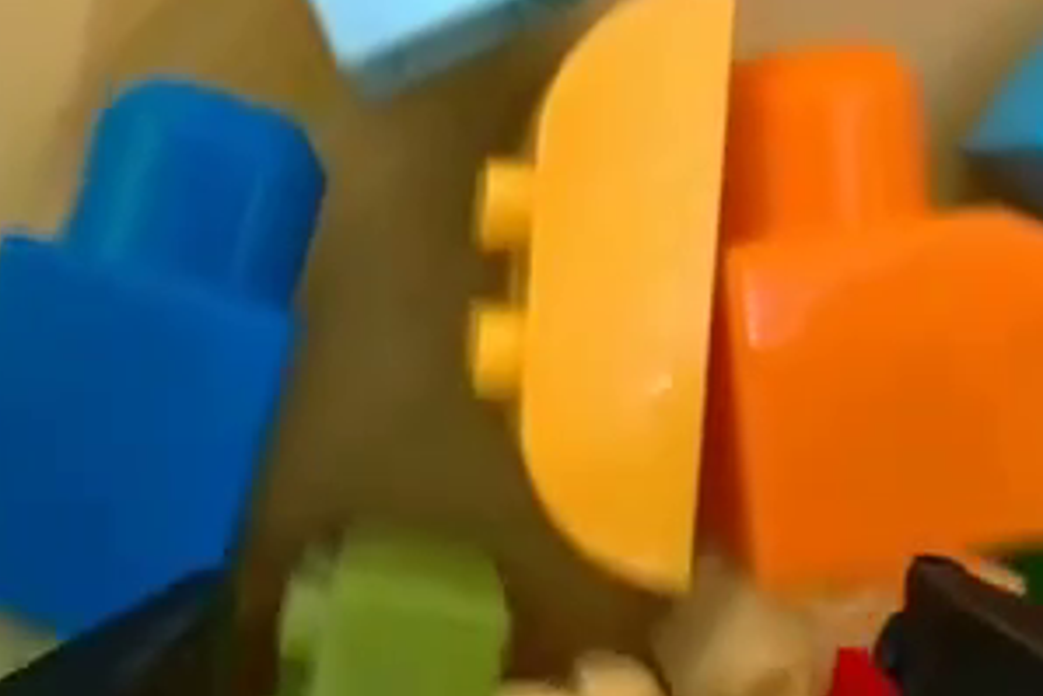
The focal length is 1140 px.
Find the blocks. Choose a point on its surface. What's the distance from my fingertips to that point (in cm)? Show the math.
Where the fingertips would meet: pixel (562, 610), depth ≈ 11.0 cm
Blocks: pixel (659, 438), depth ≈ 12.2 cm
Ahead = object depth - fingertip depth = 12.2 - 11.0 = 1.2 cm
Right of the fingertips ≈ 1.2 cm
Down from the fingertips ≈ -1.6 cm
Straight-line distance = sqrt(ahead^2 + right^2 + down^2) = sqrt(1.2^2 + 1.2^2 + (-1.6)^2) = 2.3 cm
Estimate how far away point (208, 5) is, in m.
0.146
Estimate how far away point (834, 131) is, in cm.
12.4
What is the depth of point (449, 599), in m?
0.125
